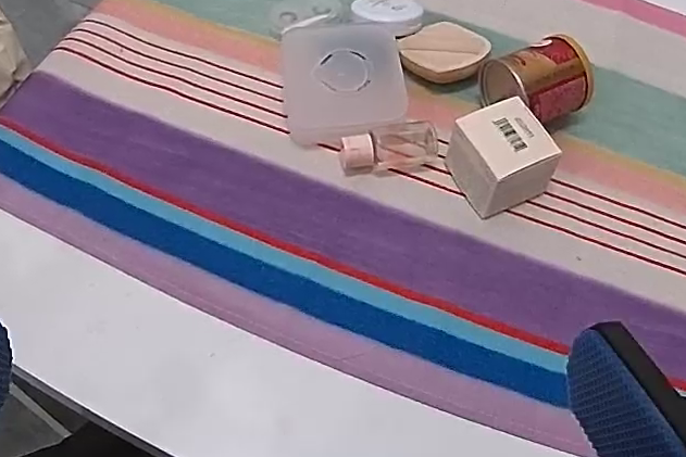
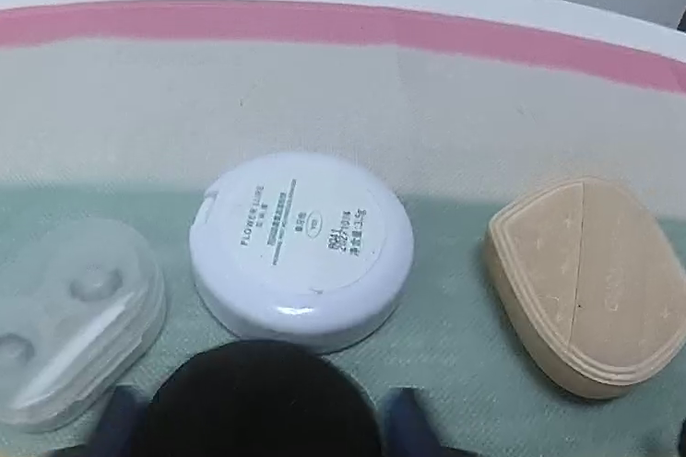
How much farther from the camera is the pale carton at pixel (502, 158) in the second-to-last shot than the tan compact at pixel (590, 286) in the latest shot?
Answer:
0.258 m.
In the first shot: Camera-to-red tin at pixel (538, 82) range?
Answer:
0.410 m.
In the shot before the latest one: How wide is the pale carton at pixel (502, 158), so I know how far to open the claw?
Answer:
0.065 m.
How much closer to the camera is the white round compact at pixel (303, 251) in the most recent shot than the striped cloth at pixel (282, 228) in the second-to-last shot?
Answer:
0.279 m.
